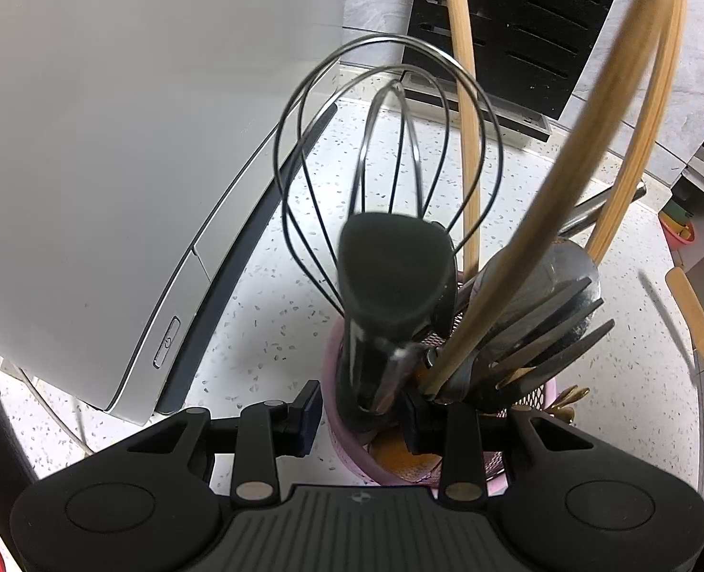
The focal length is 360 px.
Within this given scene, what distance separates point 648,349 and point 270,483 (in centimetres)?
34.2

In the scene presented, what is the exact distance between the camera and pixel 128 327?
0.451ft

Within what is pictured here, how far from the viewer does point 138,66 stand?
9.1cm

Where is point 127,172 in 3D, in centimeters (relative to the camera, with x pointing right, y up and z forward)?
(-8.6, 4.4, 11.0)

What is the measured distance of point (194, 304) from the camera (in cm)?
20.0

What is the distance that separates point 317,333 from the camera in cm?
23.0

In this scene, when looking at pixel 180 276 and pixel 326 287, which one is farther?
pixel 326 287

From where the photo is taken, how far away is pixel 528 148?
36.1cm

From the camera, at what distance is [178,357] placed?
208 millimetres

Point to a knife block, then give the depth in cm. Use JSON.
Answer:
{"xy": [525, 42], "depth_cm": 22.9}

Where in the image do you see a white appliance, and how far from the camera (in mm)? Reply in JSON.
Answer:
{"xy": [119, 151], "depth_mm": 102}

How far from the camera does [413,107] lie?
0.36m

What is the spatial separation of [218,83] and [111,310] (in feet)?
0.39

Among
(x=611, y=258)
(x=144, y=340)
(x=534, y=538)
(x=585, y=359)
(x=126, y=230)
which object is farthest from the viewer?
(x=611, y=258)

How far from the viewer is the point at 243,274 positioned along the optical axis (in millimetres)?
249

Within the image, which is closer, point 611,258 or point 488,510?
point 488,510

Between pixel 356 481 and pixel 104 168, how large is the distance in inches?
7.84

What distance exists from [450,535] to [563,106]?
0.36m

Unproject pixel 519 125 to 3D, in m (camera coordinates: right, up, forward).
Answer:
(0.167, 0.165, 0.302)
